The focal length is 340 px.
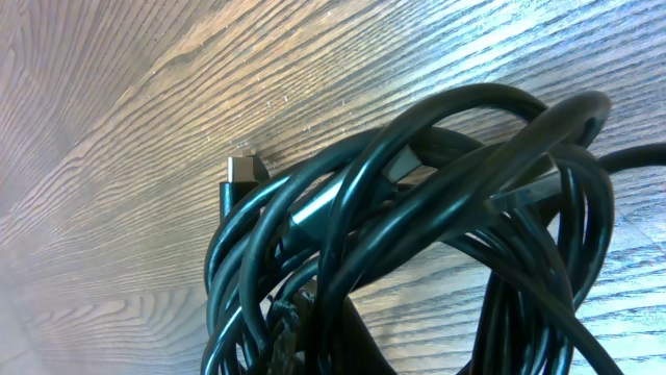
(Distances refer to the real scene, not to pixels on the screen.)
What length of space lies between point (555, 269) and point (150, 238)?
0.308 metres

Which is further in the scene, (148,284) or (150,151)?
(148,284)

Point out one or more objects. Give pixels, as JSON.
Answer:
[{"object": "cables", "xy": [417, 198]}, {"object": "silver plug", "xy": [241, 166]}]

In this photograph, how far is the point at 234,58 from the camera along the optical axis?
0.195m

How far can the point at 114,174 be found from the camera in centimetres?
30.3

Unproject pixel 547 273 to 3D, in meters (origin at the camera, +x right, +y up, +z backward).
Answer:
(0.054, -0.022, -0.083)

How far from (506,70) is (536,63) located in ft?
0.033

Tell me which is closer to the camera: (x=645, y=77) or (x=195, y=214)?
(x=645, y=77)

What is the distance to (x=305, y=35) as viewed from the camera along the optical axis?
16.8cm

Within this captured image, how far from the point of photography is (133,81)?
0.250m

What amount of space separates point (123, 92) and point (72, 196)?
0.586 feet

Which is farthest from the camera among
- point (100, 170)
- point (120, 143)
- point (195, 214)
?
point (100, 170)

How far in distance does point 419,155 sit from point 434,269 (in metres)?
0.105

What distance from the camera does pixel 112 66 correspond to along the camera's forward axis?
25.9 cm

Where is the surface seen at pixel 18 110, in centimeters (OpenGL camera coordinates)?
(-35.0, 8.4, -37.5)

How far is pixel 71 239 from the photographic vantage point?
1.308 ft

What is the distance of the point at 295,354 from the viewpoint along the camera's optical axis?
0.060m

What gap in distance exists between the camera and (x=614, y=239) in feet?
0.411
